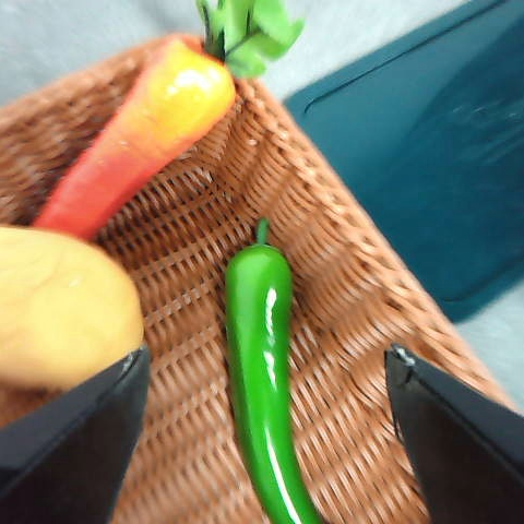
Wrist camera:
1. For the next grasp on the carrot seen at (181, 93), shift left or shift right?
From what I can see, left.
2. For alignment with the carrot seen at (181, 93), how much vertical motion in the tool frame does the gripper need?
It's 65 mm up.
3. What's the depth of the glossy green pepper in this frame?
Estimated at 234 mm.
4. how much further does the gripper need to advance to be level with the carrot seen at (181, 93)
The carrot seen at (181, 93): 121 mm.
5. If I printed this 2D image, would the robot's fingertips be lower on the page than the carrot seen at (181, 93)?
Yes.
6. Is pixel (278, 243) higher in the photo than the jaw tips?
Yes.
